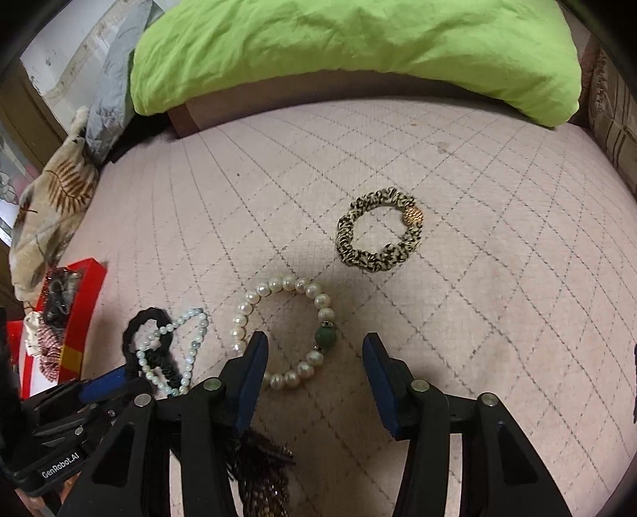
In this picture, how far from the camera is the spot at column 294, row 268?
About 16.1 centimeters.

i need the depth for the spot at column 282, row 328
About 14.4 centimeters.

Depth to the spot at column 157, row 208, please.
About 25.3 centimeters.

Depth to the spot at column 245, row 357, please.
About 9.6 centimeters.

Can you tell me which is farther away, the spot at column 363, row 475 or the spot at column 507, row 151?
The spot at column 507, row 151.

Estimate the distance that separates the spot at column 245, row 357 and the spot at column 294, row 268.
About 7.7 centimeters.

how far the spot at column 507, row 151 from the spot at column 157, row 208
About 40.0 centimeters.

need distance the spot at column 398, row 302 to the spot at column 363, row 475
About 9.8 centimeters.

